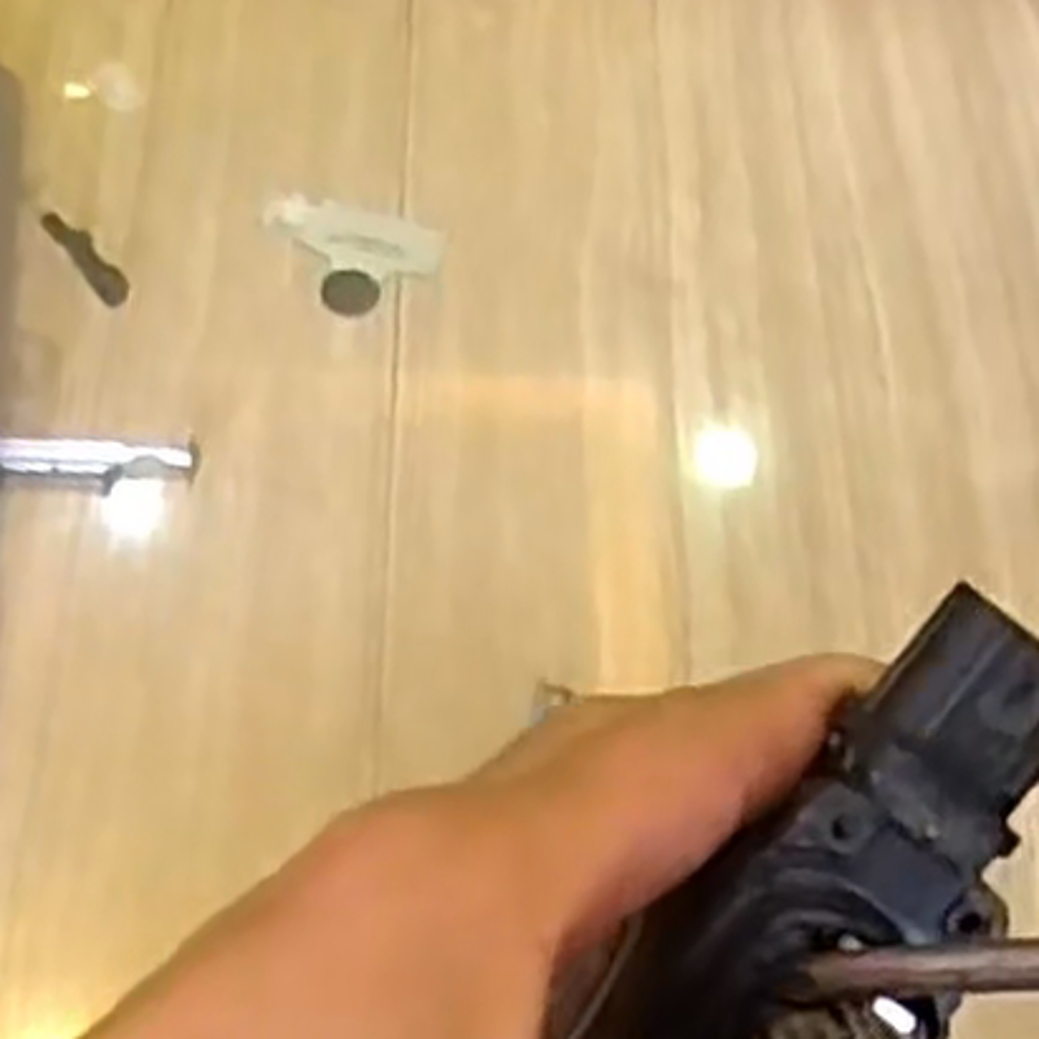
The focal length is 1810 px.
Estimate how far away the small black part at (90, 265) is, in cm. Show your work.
Endpoints: (48, 211), (124, 302)
Real span ≈ 6.1 cm
Apparent span = √((124 - 48)² + (302 - 211)²) = 119 px
Distance from the camera = focal length × real span / apparent span = 1810 × 6.1 / 119 = 92.8 cm
